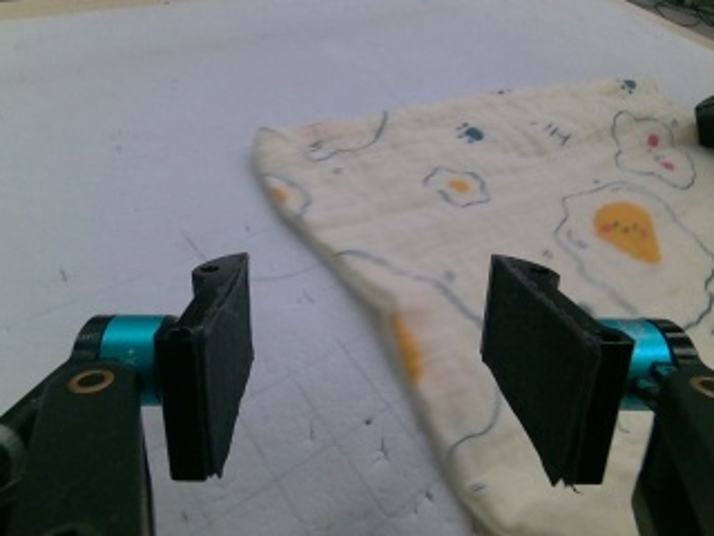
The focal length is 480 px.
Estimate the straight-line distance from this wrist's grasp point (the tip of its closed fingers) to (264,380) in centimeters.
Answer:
4.9

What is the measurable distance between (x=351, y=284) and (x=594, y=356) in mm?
109

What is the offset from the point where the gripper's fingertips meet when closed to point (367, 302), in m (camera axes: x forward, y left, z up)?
(0.058, -0.001, -0.006)

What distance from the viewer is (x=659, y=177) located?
0.912ft

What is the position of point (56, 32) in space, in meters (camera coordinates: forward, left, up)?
(0.253, 0.166, 0.131)

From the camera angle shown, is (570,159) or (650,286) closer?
(650,286)

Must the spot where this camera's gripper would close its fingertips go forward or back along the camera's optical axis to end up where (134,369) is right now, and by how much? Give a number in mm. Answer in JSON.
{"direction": "back", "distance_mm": 45}

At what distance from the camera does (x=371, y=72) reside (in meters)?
0.29

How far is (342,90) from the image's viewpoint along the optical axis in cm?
27.0

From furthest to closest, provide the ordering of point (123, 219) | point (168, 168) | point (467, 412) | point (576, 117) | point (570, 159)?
1. point (576, 117)
2. point (570, 159)
3. point (168, 168)
4. point (123, 219)
5. point (467, 412)

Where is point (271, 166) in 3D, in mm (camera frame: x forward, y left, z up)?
(211, 38, 45)

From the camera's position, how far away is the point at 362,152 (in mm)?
232

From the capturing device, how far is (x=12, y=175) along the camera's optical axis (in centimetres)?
17.5

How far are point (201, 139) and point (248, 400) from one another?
0.424ft

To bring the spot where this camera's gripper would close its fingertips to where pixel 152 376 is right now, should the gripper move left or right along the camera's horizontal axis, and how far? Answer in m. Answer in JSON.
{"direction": "left", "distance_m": 0.033}

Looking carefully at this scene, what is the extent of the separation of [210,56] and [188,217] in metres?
0.13

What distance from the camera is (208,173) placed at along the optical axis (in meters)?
0.20

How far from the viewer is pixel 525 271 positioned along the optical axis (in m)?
0.10

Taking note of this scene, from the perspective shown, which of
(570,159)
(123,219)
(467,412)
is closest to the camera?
(467,412)

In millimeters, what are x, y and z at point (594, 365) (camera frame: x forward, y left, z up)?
(72, -34, -14)

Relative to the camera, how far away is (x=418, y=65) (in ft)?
1.02

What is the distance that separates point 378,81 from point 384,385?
19.9 centimetres

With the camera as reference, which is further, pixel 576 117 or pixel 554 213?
pixel 576 117

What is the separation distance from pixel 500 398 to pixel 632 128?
0.24 m

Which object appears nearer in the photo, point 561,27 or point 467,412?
point 467,412

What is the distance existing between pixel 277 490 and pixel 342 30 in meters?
0.30

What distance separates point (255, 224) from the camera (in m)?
0.18
